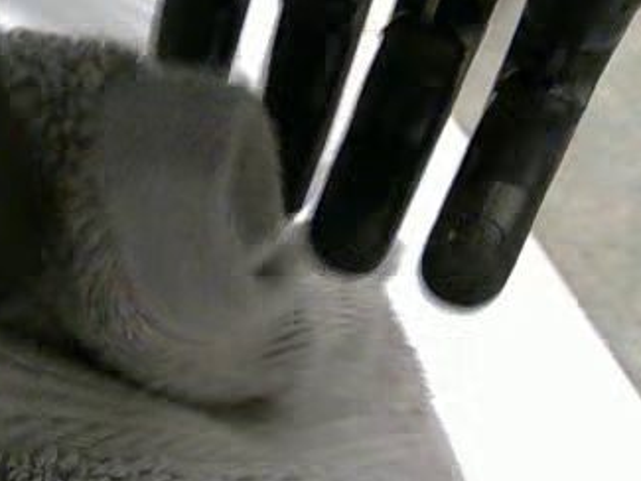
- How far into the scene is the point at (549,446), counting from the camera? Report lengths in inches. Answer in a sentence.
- In this image, the depth of the point at (549,446) is roughly 17.6 inches.
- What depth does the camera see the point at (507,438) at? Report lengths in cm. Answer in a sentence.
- The distance between the lens and the point at (507,438) is 41.4 centimeters.
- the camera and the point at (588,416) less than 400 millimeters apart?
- No.
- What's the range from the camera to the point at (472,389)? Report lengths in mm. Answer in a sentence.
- The range from the camera to the point at (472,389) is 426 millimeters.
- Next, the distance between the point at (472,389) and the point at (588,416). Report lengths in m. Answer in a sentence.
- The Euclidean distance from the point at (472,389) to the point at (588,416) measures 0.133 meters.
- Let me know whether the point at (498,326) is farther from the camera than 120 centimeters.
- No.
